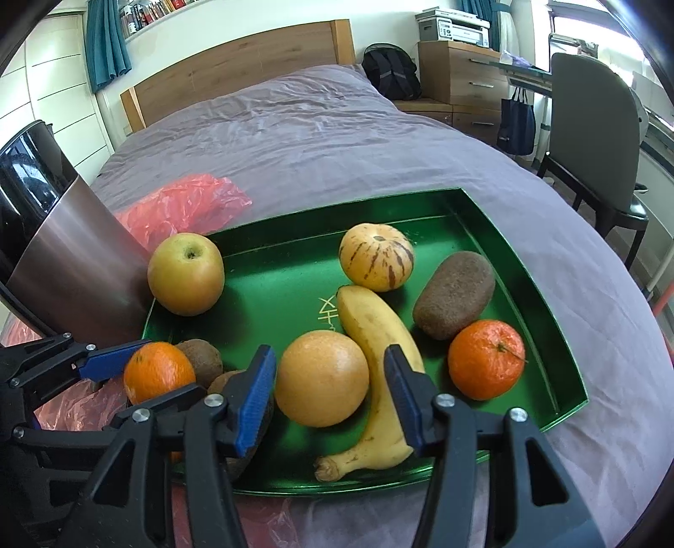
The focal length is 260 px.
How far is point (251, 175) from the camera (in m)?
0.362
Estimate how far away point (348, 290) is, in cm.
16.7
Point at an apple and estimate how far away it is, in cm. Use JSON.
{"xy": [185, 274], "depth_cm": 16.8}
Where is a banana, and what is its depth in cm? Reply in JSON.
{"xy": [379, 337], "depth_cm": 13.3}
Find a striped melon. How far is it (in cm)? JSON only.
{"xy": [377, 257], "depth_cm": 16.2}
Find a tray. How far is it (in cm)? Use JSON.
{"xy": [274, 287], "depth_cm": 20.8}
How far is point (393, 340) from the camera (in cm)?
13.0
